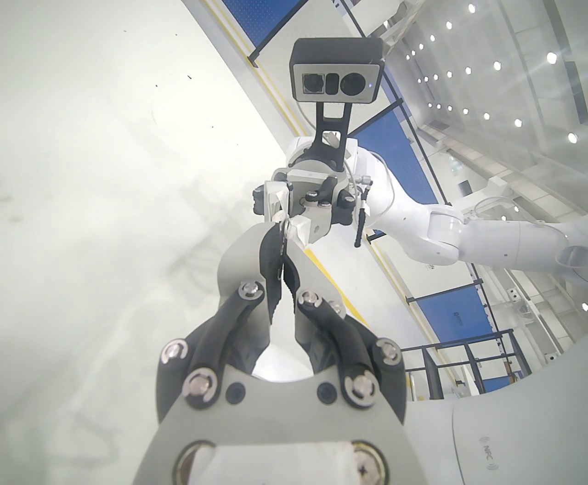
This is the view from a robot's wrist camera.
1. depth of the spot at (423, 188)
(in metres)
It's roughly 2.785 metres from the lens.
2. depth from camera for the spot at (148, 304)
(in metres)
Maybe 0.202 metres.
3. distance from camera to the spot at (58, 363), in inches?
Depth: 5.5 inches.
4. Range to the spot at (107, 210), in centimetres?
Roughly 20.1 centimetres from the viewpoint.
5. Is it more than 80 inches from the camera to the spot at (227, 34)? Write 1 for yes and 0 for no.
1
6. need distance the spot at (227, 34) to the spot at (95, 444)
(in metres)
About 3.460 metres apart.
